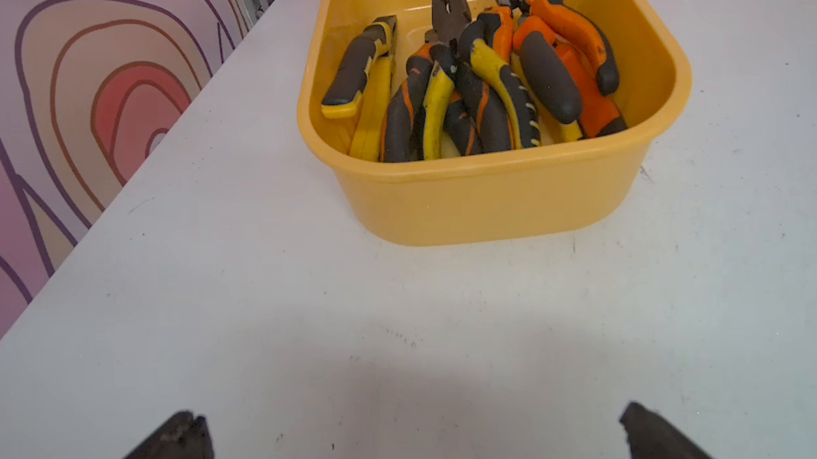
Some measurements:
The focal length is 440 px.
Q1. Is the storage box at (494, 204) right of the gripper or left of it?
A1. right

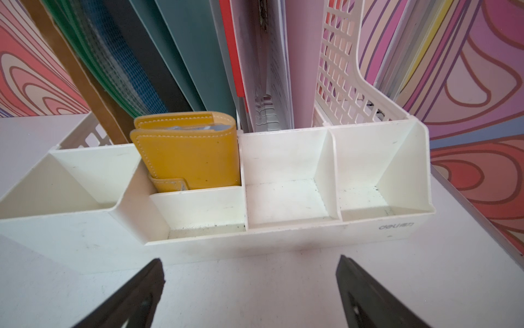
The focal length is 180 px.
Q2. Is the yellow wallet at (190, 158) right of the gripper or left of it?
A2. left

